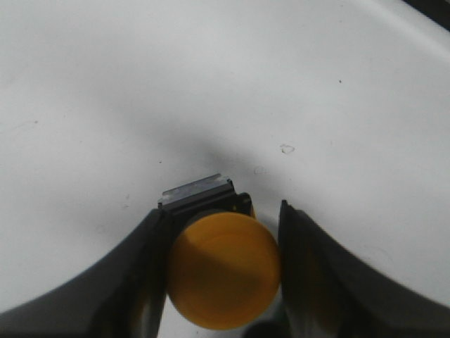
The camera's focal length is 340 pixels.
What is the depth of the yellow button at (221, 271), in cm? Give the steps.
Physical span ~ 3.5 cm
Edges: (168, 271), (279, 271)
Span in pixels = 279 - 168 = 111 px
Distance from the camera = focal length * physical span / span in pixels = 340 * 3.5 / 111 = 10.7 cm
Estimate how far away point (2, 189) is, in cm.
20.2
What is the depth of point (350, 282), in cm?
7.5
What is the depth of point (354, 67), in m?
0.225
